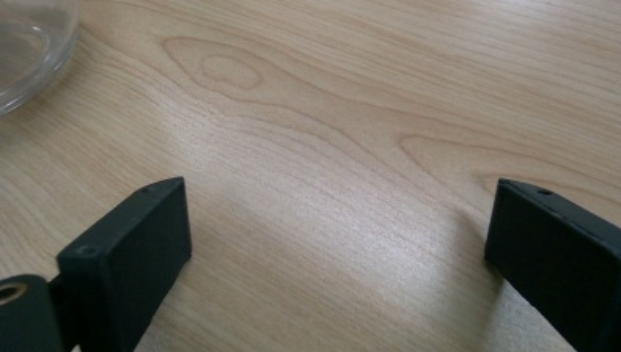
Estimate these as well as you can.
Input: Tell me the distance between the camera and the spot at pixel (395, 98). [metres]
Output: 0.122 metres
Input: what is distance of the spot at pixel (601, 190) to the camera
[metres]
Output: 0.107 metres
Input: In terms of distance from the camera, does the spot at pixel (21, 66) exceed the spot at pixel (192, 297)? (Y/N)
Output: Y
